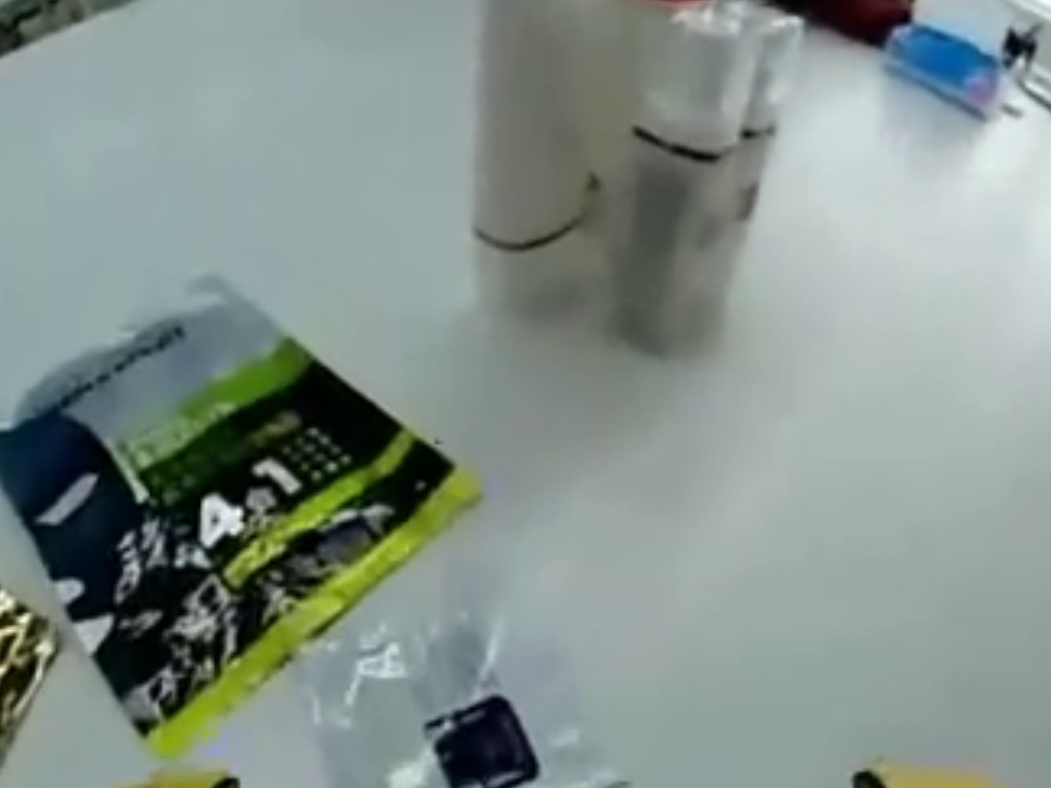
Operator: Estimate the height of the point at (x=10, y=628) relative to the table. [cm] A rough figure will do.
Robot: roughly 0 centimetres
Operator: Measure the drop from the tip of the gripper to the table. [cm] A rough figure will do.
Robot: roughly 3 centimetres
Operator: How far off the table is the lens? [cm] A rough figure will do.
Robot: roughly 16 centimetres
